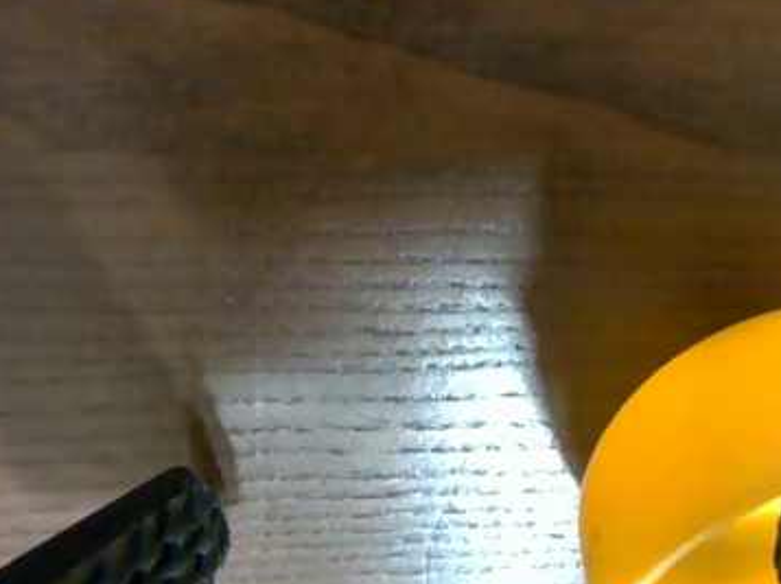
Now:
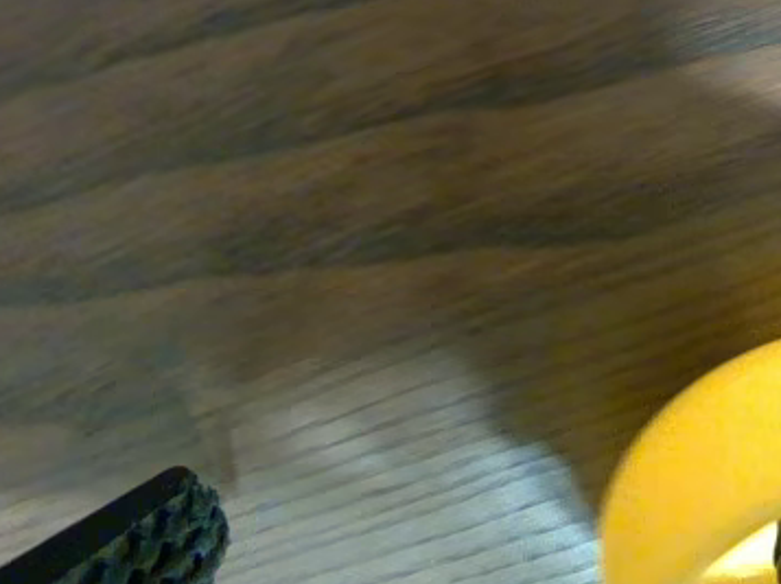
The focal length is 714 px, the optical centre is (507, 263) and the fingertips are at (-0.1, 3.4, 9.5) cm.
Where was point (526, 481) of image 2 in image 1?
[524, 401]
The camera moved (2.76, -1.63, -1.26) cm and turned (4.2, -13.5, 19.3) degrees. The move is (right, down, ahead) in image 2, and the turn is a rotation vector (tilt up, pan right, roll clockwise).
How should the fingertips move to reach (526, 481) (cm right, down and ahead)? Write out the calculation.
In image 1: (524, 401)
Lens distortion: small
With the camera's turn undone = (524, 401) rotated by (-4.2, 13.5, -19.3) degrees = (752, 419)
Disparity in x = 752 − 526 = 226 px
Pixels from centre = 752 − 507 = 245 px
Depth = (focal length × move right − pixels from centre × move ahead) / disparity = (714 × 2.76 − 245 × (-1.26)) / 226 = (1970.64 − (-308.7)) / 226 = 2279.34 / 226 = 10.1 cm
Right of the camera = (x − centre x) × depth / focal length = (526 − 507) × 10.1 / 714 = 0.3 cm
Down from the camera = (y − centre y) × depth / focal length = (481 − 263) × 10.1 / 714 = 3.1 cm
From the fingertips = (right, down, depth) − fingertips = (0.3, 3.1, 10.1) − (-0.1, 3.4, 9.5) = (0.4, -0.3, 0.6) cm
Between the fingers? maybe
